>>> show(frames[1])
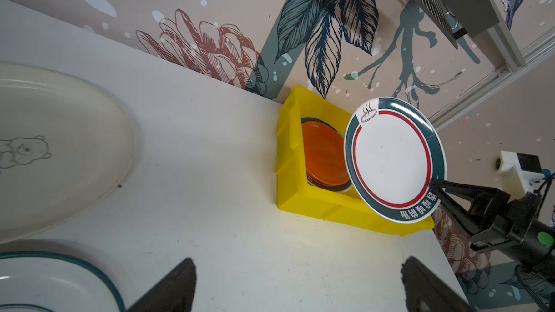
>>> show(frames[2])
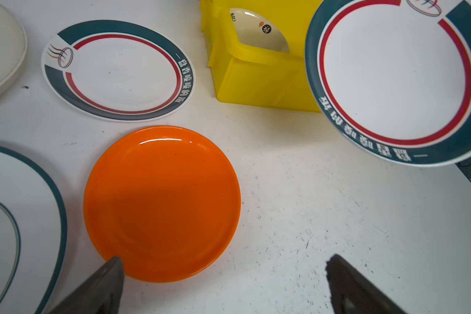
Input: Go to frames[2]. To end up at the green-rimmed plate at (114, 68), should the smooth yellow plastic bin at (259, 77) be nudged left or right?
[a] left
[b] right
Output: a
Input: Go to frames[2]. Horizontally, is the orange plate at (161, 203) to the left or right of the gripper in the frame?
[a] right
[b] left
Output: b
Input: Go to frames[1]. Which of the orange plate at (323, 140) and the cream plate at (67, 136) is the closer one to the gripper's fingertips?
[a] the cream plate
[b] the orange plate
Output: a
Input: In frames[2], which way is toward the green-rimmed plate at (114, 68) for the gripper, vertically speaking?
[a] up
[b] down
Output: a
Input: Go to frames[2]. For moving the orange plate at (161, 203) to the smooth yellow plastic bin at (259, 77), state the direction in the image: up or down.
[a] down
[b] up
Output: b
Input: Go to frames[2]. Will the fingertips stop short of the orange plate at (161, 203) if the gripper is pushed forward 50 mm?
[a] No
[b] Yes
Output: b
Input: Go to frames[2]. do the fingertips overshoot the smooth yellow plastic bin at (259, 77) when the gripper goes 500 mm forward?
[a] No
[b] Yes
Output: b
